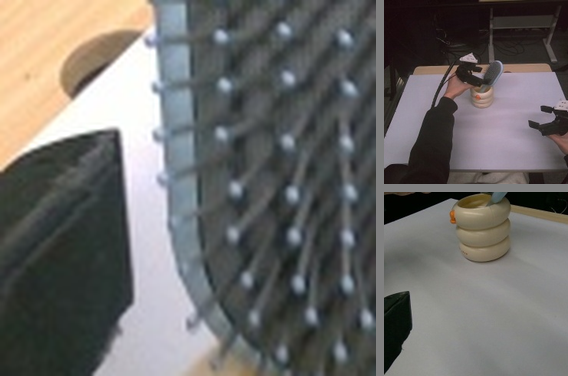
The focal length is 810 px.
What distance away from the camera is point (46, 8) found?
40.1cm

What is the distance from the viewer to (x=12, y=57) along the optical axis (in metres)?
0.383

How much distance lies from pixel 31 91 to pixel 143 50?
0.171ft

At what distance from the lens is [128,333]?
268 millimetres

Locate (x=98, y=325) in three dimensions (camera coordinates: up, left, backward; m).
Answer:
(-0.015, 0.009, -0.092)

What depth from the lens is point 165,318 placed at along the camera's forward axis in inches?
10.59

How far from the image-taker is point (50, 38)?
0.388m

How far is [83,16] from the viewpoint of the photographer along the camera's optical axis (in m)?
0.394

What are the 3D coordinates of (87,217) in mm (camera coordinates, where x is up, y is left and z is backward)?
(-3, 10, -87)

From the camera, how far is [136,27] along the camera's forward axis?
0.382m

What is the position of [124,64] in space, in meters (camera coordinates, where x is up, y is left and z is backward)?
(0.052, 0.025, -0.348)

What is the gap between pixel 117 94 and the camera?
336 mm

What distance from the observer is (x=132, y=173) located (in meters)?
0.311
